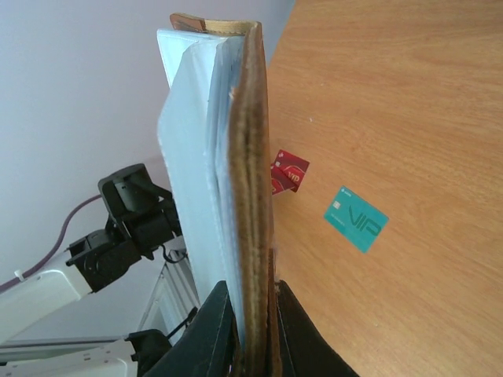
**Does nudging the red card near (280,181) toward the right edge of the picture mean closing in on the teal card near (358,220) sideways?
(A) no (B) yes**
B

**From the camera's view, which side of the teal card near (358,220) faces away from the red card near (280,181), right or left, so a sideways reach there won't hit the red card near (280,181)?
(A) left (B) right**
B

